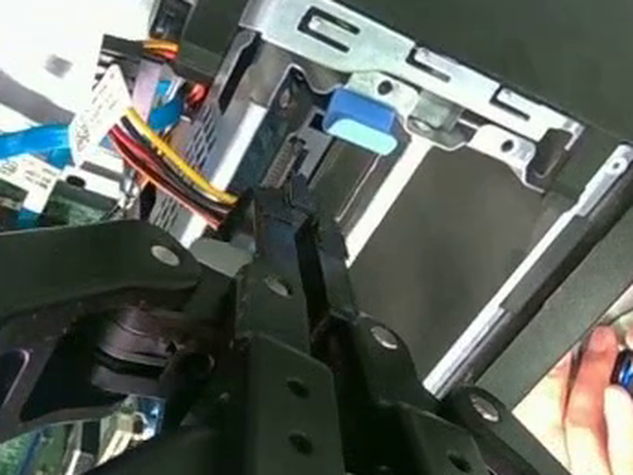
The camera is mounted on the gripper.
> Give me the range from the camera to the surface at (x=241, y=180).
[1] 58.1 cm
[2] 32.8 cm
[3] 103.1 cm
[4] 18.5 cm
4
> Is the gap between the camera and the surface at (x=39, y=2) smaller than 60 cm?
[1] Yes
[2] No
1
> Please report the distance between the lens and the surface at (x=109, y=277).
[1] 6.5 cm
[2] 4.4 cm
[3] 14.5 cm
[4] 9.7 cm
4
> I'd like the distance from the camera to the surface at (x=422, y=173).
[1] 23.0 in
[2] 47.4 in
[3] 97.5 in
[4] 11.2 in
4
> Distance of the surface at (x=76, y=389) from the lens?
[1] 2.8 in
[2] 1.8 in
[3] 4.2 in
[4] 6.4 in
3
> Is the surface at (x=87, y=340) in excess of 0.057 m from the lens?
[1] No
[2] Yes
2
